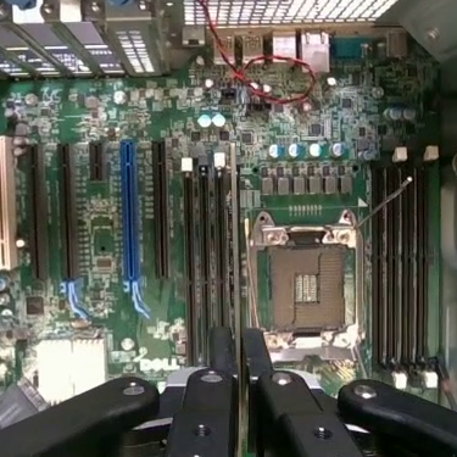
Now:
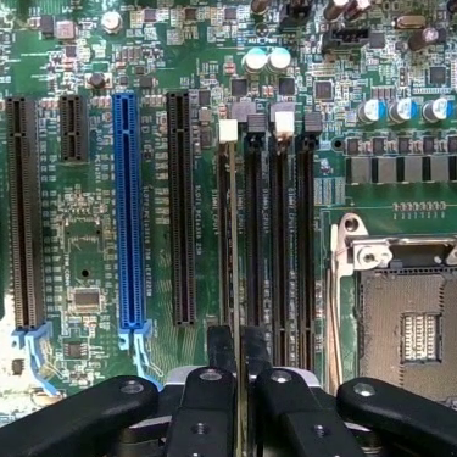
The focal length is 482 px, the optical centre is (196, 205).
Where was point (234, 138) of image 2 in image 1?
[190, 169]
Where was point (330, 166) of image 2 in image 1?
[251, 183]
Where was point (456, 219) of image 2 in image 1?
[328, 216]
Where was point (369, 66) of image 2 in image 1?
[274, 123]
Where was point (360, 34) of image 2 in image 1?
[266, 106]
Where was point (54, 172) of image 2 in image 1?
[84, 187]
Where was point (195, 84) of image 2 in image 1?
[169, 134]
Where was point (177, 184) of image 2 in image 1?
[158, 194]
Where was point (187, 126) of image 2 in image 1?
[164, 160]
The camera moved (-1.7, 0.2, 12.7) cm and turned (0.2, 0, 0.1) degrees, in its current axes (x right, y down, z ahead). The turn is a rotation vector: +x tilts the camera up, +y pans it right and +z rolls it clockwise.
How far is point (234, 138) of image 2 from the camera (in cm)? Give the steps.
In image 1: (190, 169)
Lens distortion: small
Corrected for the turn = (190, 169) rotated by (-0.2, 0, -0.1) degrees = (190, 171)
Disparity in x = 190 - 234 = -44 px
Pixels from centre = 190 - 196 = -6 px
Depth = (focal length * move right - pixels from centre * move ahead) / disparity = (482 * (-1.7) - (-6) * 12.7) / (-44) = (-819.4 - (-76.2)) / (-44) = -743.2 / (-44) = 16.9 cm
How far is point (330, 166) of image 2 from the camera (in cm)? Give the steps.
In image 1: (251, 183)
Lens distortion: small
Corrected for the turn = (251, 183) rotated by (-0.2, 0, -0.1) degrees = (251, 185)
Disparity in x = 251 - 330 = -79 px
Pixels from centre = 251 - 196 = 55 px
Depth = (focal length * move right - pixels from centre * move ahead) / disparity = (482 * (-1.7) - 55 * 12.7) / (-79) = (-819.4 - 698.5) / (-79) = -1517.9 / (-79) = 19.2 cm
